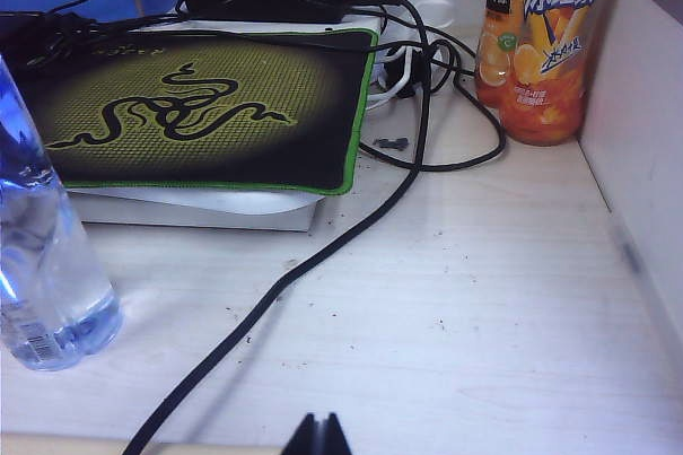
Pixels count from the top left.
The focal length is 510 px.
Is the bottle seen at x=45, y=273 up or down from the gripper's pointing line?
down

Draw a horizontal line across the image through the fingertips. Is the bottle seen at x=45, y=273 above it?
yes

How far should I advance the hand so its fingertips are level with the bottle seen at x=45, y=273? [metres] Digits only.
0.119

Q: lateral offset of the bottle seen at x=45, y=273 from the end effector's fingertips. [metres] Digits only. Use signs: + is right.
-0.139

